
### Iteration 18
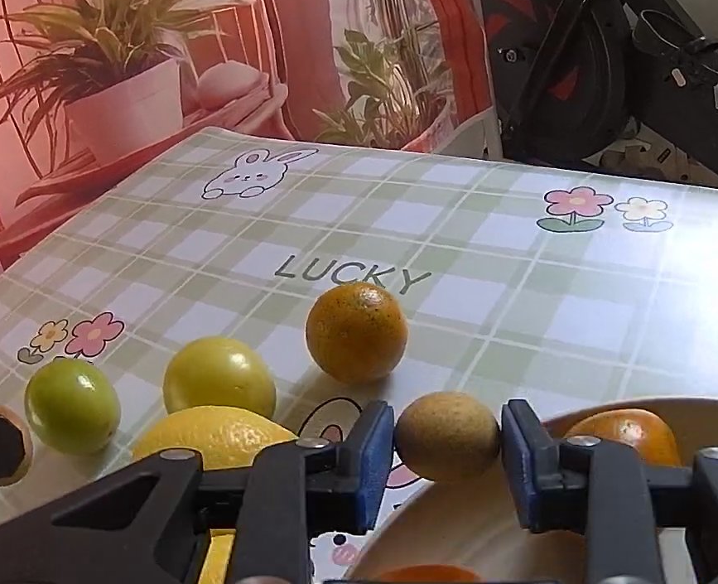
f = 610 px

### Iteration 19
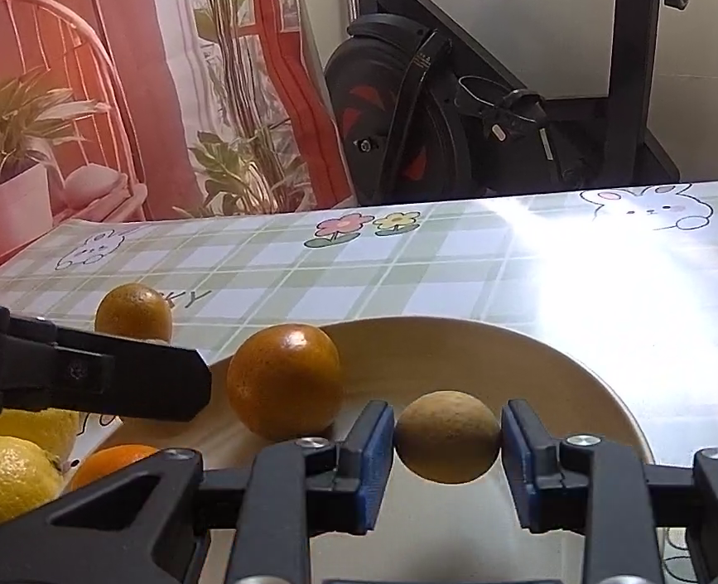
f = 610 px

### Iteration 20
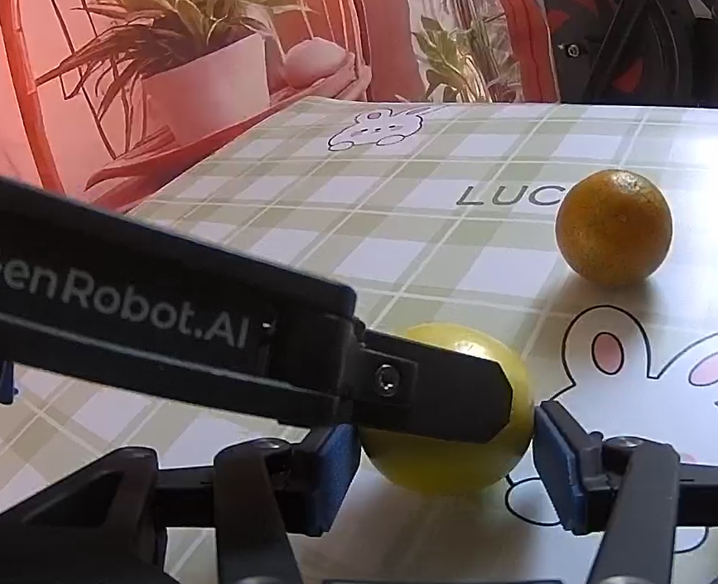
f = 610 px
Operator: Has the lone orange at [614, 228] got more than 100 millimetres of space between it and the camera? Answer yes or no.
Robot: yes
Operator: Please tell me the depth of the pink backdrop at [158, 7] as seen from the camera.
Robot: about 562 millimetres
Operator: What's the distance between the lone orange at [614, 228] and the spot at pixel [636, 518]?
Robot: about 149 millimetres
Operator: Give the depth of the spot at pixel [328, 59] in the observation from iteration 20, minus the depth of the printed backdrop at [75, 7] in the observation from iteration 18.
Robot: 106 millimetres
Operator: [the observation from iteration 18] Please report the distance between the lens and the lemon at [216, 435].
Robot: about 194 millimetres
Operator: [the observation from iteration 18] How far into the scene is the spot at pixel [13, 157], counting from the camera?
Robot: about 595 millimetres
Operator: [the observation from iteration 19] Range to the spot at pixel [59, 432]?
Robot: about 237 millimetres
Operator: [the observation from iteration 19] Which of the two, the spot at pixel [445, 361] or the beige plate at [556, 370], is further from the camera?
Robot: the spot at pixel [445, 361]
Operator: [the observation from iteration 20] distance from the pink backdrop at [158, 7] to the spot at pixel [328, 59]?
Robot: about 209 millimetres
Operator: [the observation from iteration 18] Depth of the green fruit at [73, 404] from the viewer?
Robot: about 255 millimetres
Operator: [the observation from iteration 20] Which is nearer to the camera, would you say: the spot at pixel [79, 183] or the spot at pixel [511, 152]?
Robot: the spot at pixel [511, 152]
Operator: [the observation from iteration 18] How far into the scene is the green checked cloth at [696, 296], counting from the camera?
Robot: about 258 millimetres
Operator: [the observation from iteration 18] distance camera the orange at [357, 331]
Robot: about 249 millimetres
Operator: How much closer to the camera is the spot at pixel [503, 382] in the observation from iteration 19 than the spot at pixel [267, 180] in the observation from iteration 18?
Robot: 259 millimetres
